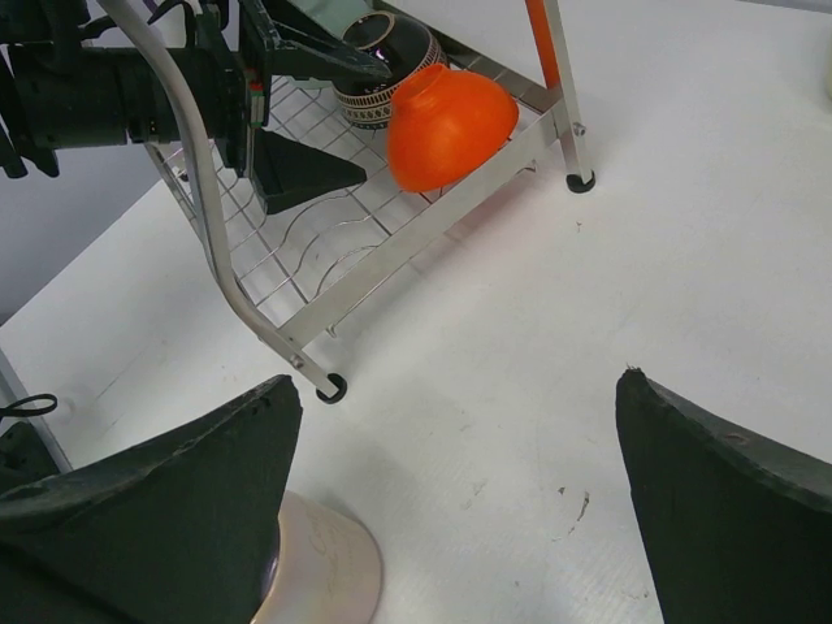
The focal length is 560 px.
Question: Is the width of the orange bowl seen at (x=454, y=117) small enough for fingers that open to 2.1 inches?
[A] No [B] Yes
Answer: [A]

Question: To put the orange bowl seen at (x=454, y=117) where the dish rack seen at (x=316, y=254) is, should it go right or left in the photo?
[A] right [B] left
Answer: [B]

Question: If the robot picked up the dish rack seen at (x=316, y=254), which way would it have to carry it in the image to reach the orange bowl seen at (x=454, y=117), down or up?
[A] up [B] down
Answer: [A]

